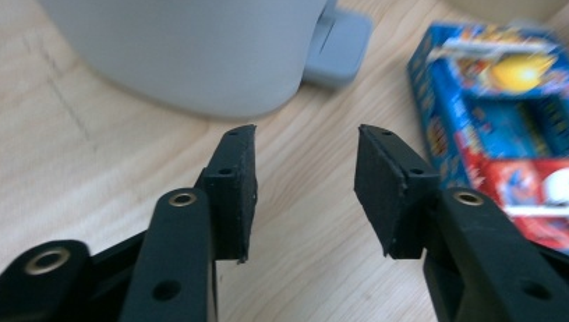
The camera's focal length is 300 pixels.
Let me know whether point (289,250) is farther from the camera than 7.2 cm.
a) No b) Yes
b) Yes
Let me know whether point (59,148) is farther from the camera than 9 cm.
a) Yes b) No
a) Yes
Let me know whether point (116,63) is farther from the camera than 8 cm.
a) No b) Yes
b) Yes
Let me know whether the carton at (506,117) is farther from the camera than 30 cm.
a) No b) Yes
a) No
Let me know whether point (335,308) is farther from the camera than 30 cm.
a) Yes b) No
b) No
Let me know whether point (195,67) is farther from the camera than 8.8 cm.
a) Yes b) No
a) Yes
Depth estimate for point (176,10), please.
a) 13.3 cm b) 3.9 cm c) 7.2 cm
a) 13.3 cm
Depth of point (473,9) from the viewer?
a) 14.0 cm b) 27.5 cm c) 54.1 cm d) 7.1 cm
b) 27.5 cm
